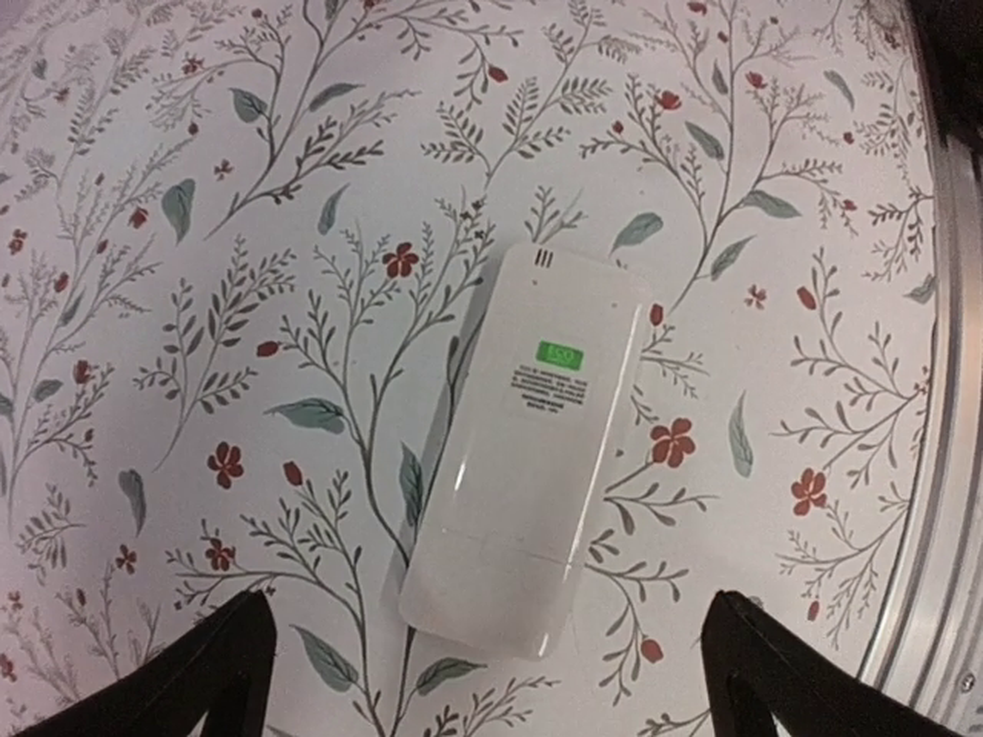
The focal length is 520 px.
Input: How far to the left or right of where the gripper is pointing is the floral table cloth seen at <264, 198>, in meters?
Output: I'd say 0.097 m left.
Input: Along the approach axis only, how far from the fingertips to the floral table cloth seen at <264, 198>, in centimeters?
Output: 15.4 cm ahead.
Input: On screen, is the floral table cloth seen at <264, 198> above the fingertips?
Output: Yes.
